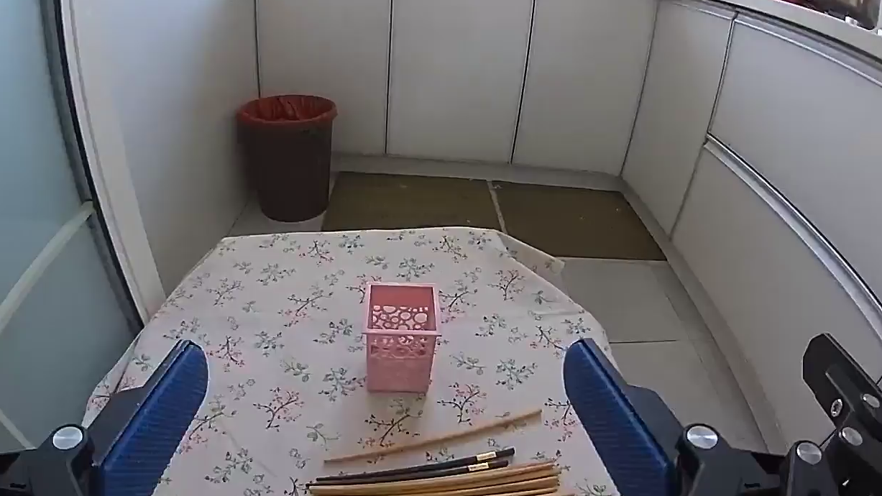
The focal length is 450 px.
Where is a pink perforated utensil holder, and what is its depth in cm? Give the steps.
Position in the image: (402, 312)
Opposite edges: (400, 392), (402, 283)
Size in pixels = sqrt((402 - 400)**2 + (392 - 283)**2) = 109 px
True size ~ 12.1 cm
Distance from the camera = focal length * true size / size in pixels = 450 * 12.1 / 109 = 50.0 cm
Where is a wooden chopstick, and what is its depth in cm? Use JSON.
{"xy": [510, 419], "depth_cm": 43.4}
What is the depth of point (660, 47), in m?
1.06
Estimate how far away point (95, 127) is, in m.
0.41
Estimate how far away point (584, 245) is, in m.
1.18
